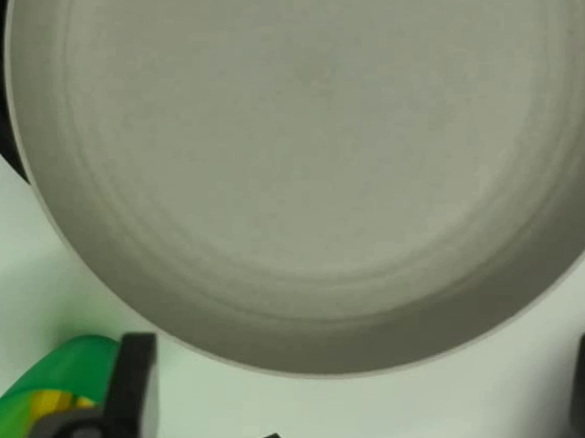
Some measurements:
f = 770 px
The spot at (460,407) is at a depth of 42.0 cm.
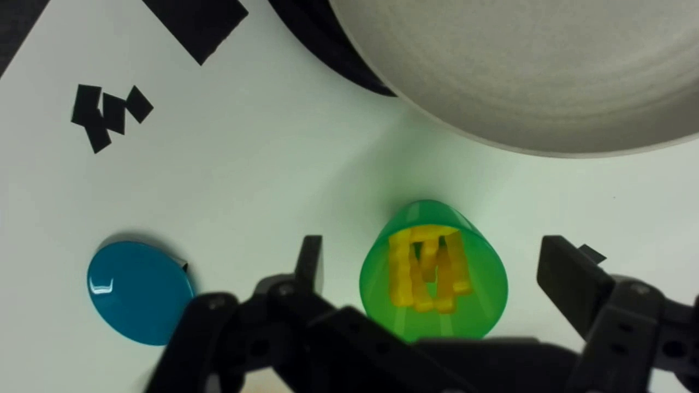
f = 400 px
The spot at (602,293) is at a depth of 11.7 cm.
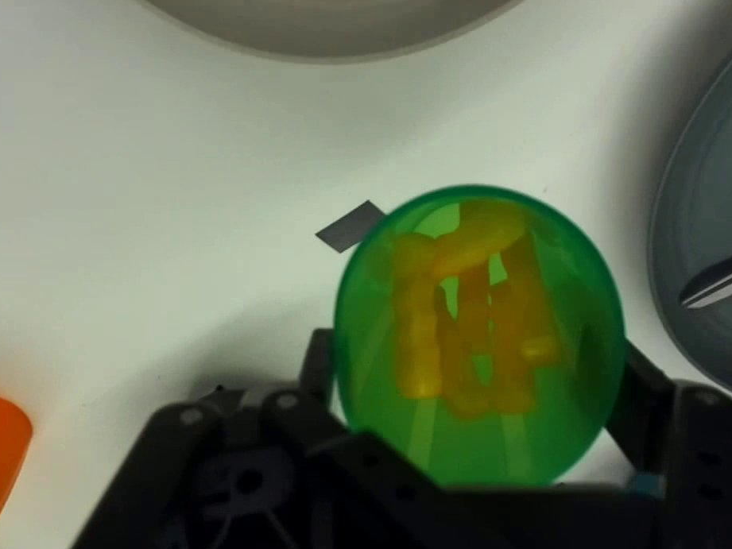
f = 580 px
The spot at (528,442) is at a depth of 15.8 cm.
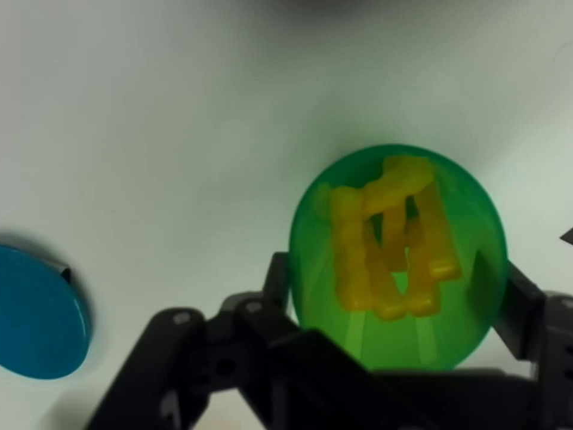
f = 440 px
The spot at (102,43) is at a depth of 21.3 cm.
